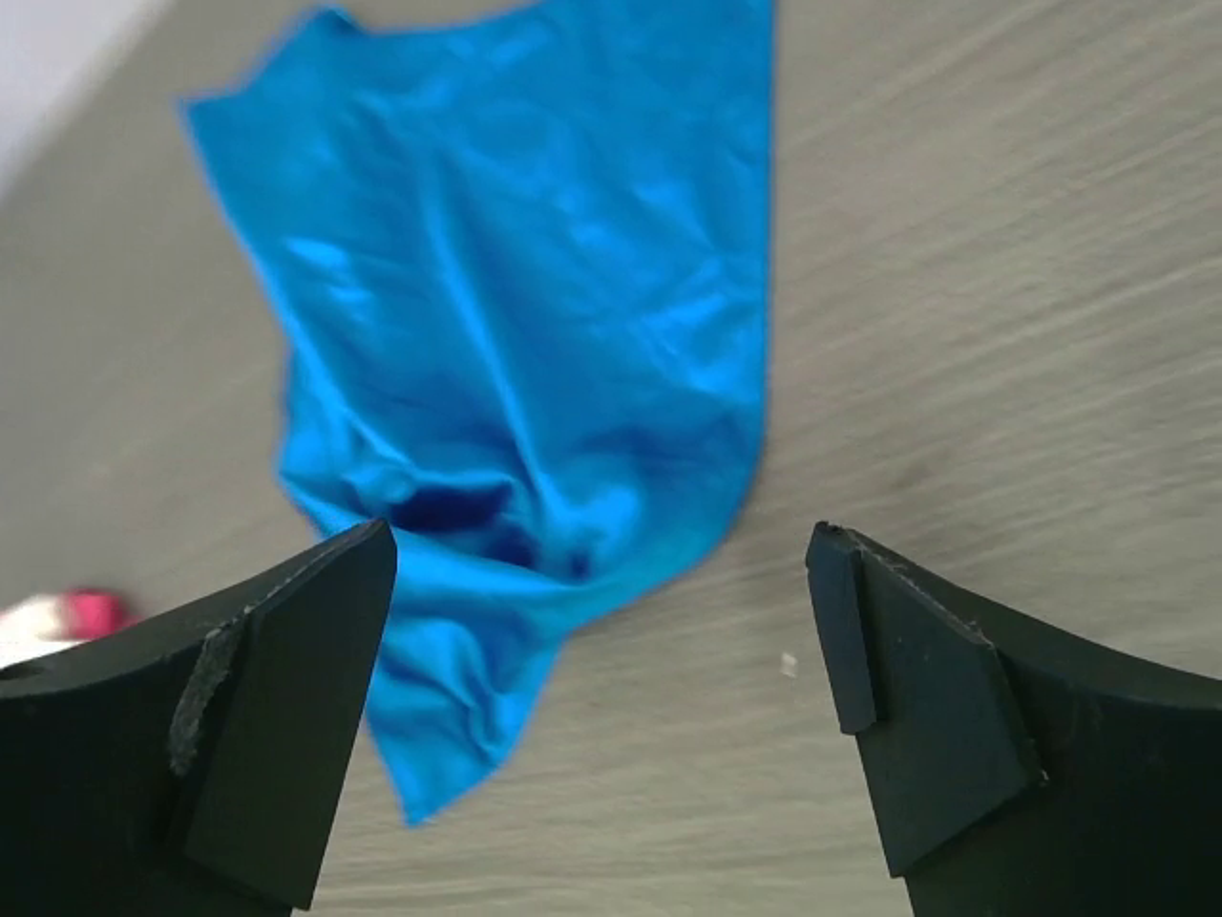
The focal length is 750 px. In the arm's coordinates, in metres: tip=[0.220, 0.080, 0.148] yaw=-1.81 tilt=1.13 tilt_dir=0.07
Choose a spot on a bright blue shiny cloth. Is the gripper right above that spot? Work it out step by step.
Bright blue shiny cloth: pixel (499, 218)
Spot straight below the gripper: (815, 562)
Offset right in the image ≈ -0.141 m
Offset up in the image ≈ 0.162 m
Image right, in the arm's axes = (cos(yaw), sin(yaw)) = (cos(-1.81), sin(-1.81)) = (-0.237, -0.972)
Image up, in the arm's axes = (-sin(yaw), cos(yaw)) = (0.972, -0.237)
Move = offset right * image right + offset up * image up = -0.141 * (-0.237, -0.972) + 0.162 * (0.972, -0.237) = (0.191, 0.099) m
Goal = tip + move = (0.220, 0.080) + (0.191, 0.099) = (0.411, 0.179) m
Length of the move = sqrt(0.191^2 + 0.099^2) = 0.215 m
Lined up (within 0.02 m)? 0.215 >= 0.02, so no
